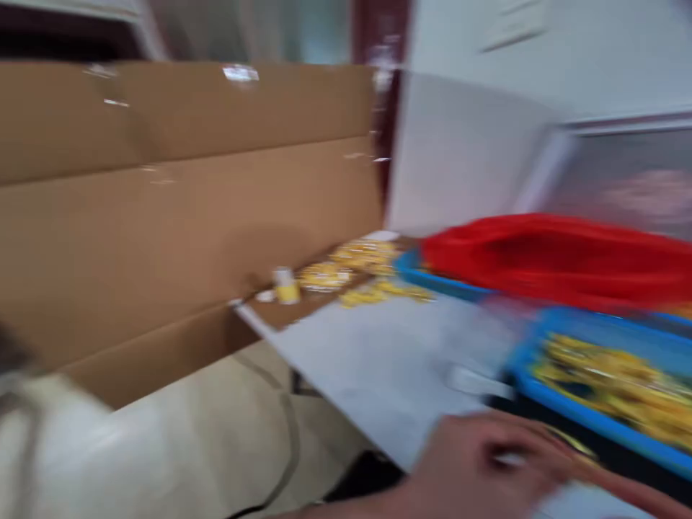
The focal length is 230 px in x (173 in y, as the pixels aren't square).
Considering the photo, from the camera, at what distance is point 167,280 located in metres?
0.387

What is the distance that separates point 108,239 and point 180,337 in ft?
0.929

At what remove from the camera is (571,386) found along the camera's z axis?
325 millimetres

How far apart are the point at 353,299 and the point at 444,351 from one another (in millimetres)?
191

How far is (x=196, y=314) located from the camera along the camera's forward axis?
429mm

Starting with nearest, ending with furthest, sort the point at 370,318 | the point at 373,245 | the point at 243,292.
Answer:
the point at 370,318 → the point at 243,292 → the point at 373,245

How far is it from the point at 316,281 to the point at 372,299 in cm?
13.2

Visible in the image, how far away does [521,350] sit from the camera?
369 millimetres

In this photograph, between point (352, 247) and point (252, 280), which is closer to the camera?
point (252, 280)

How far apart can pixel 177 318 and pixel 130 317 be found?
0.075 meters

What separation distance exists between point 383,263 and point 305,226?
23.3 cm

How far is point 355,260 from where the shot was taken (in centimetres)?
54.9

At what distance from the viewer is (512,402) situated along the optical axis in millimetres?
302

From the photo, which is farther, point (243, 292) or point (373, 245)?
point (373, 245)

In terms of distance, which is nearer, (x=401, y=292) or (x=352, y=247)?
(x=401, y=292)

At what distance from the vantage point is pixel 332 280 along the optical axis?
0.503 metres

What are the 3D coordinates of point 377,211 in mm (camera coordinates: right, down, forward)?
(103, -210, 787)

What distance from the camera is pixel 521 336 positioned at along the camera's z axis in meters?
0.399

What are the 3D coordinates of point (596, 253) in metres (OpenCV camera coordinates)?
(0.425, -0.014, 0.454)

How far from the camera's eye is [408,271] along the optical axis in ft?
1.799

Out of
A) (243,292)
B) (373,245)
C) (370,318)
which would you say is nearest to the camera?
(370,318)

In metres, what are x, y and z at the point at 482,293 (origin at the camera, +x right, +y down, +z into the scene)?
(0.263, 0.089, 0.484)

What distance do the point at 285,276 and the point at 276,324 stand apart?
122 millimetres
